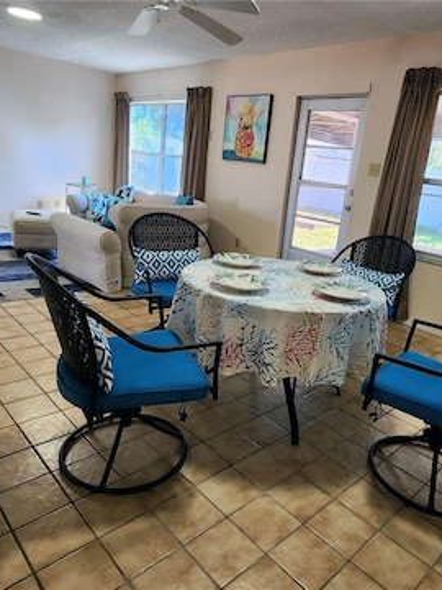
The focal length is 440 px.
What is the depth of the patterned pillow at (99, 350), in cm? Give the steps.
Edges: (93, 318), (108, 393)
True span ≈ 25.7 cm
Span in pixels = sqrt((108 - 93)^2 + (393 - 318)^2) = 76 px
Distance = focal length * true span / span in pixels = 440 * 25.7 / 76 = 148.8 cm
